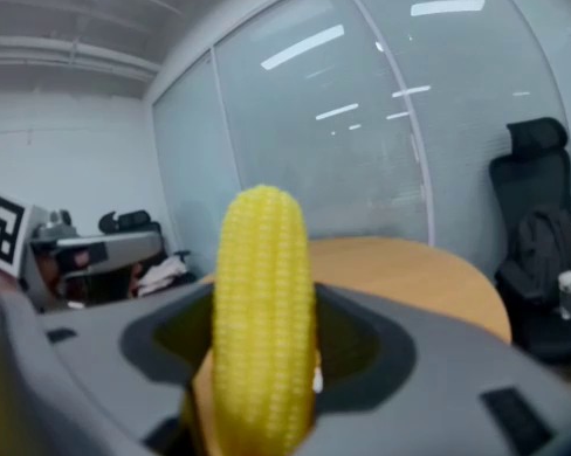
Find the distance between the surface at (x=159, y=55) and the camera.
A. 375.9 centimetres
B. 207.6 centimetres
C. 114.7 centimetres
D. 680.6 centimetres
Answer: C
If I'm looking through this camera, how far away is the surface at (x=387, y=146)?
A. 75.7 centimetres
B. 153.6 centimetres
Answer: A
If I drew a straight line from the surface at (x=167, y=278) to the surface at (x=296, y=136), how long would it be?
A. 160.9 centimetres
B. 114.4 centimetres
Answer: A
distance camera the surface at (x=123, y=75)
A. 152.4 centimetres
B. 102.1 centimetres
C. 227.5 centimetres
Answer: B
